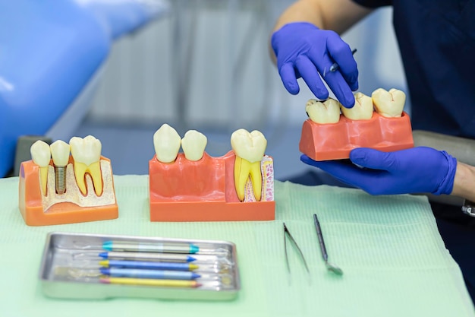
Report the depth difference of the white tooth model seen at (248, 161) with respect to the metal instrument tray seen at (99, 290). Use a full sentence. -> The depth of the white tooth model seen at (248, 161) exceeds that of the metal instrument tray seen at (99, 290) by 161 mm.
Tell me the distance from the camera to the blue nitrile glove seen at (394, 171). Use a full sentence. -> In camera coordinates, the blue nitrile glove seen at (394, 171) has a depth of 1027 mm.
What's the range from the camera to the dental forceps seen at (297, 248)? Use a full sentence. -> Measured from the camera, the dental forceps seen at (297, 248) are 958 mm away.
Quick one: depth of the tooth crown model seen at (211, 179)? Use a full sentence. -> The distance from the camera to the tooth crown model seen at (211, 179) is 1013 mm.
Estimate the distance from the camera to point (105, 248). Use a full sentence. -> The estimated depth of point (105, 248) from the camera is 905 mm.
Find the real distance, not the image one, between the tooth crown model seen at (211, 179) and the metal instrument tray seen at (99, 290). Use a full sentence. -> The direct distance between the tooth crown model seen at (211, 179) and the metal instrument tray seen at (99, 290) works out to 219 mm.
Point (103, 187) is how far from the camera? Tell me briefly. -> Looking through the camera, point (103, 187) is about 1014 mm away.
